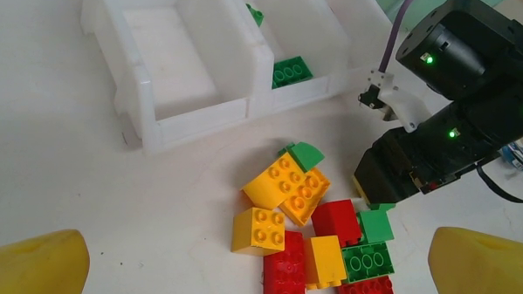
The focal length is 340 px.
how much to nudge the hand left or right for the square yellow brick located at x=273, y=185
right 0.017 meters
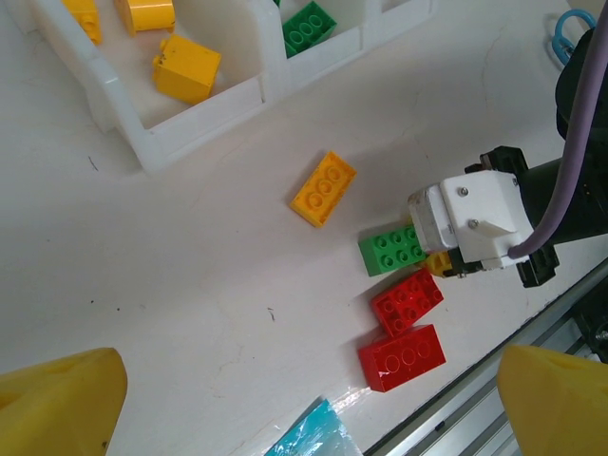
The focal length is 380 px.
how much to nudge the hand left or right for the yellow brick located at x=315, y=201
right 0.006 meters
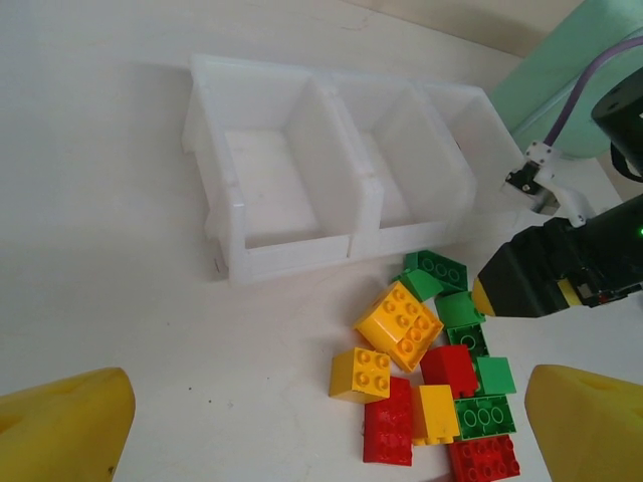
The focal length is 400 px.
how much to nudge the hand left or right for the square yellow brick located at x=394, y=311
right 0.056 meters
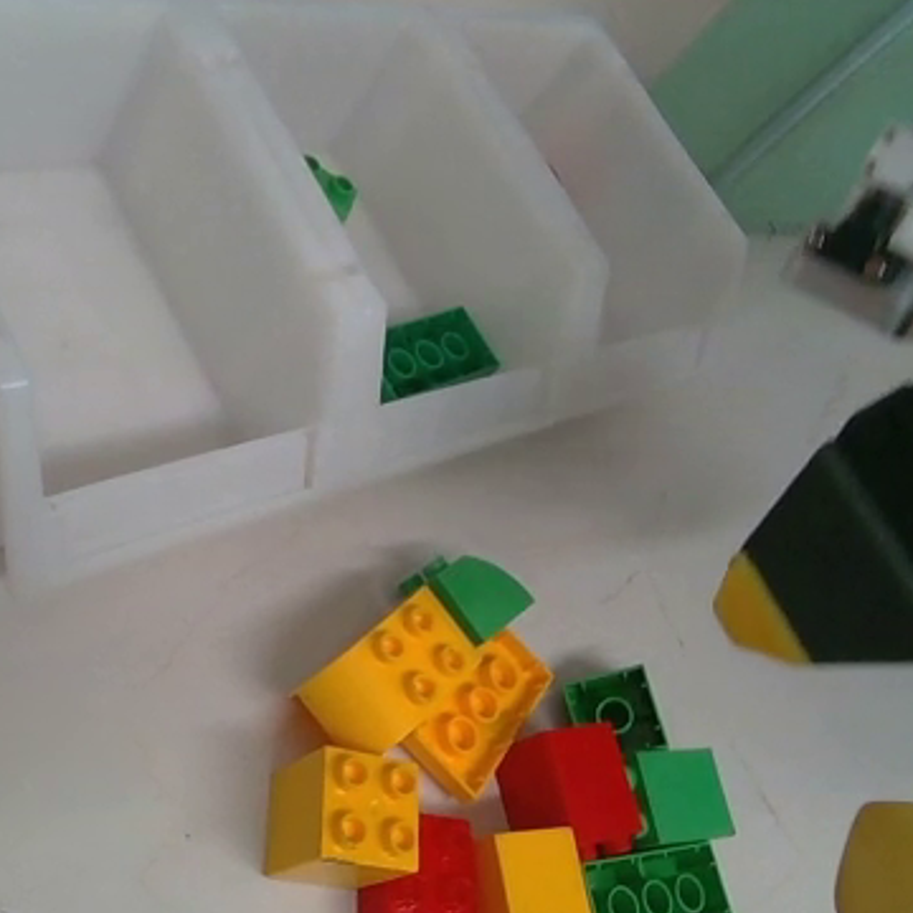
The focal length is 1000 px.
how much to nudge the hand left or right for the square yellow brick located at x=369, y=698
right 0.011 meters
